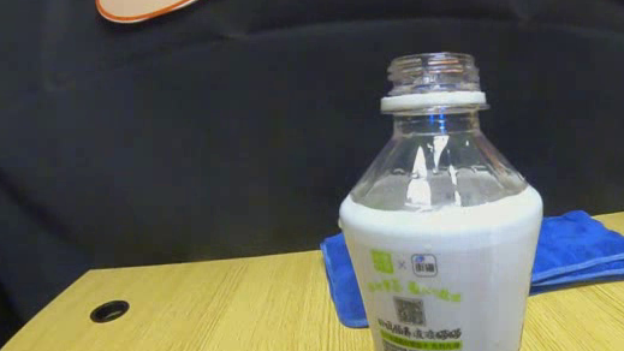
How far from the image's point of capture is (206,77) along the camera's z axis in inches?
18.28

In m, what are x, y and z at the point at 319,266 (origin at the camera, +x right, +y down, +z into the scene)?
(0.006, 0.123, 0.454)

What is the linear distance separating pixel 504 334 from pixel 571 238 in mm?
326

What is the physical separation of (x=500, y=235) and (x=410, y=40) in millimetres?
407

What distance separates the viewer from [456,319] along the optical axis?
3.49 inches

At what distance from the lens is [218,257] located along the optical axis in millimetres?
525

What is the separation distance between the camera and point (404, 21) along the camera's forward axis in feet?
1.392

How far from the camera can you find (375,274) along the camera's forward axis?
0.098 m

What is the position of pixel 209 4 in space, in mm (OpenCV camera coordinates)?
(-148, -245, 439)

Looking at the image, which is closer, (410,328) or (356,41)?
(410,328)

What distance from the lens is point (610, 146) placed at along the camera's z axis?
38.9cm

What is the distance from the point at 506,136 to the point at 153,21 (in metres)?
0.497

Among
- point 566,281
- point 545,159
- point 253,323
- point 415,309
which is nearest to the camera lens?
point 415,309

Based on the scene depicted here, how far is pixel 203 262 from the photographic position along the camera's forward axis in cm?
51.3

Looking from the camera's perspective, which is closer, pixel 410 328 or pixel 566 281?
pixel 410 328

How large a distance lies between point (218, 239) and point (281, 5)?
13.74 inches

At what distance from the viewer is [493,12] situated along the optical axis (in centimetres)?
38.8

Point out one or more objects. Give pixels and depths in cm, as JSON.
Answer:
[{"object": "blue towel", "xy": [592, 251], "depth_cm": 29.4}, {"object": "bottle", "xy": [443, 313], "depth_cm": 8.9}]
